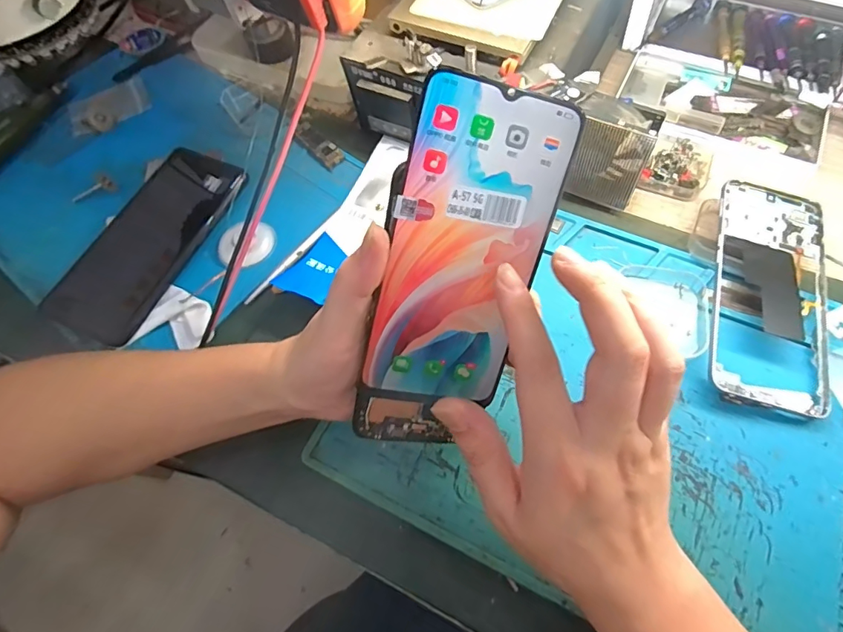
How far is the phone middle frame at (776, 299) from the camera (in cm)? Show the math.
Endpoints: (770, 188), (770, 410)
Physical size ~ 15.5 cm
Size in pixels = 410 - 188 = 222 px
Focal length ~ 470 px
Distance = focal length * physical size / size in pixels = 470 * 15.5 / 222 = 32.8 cm
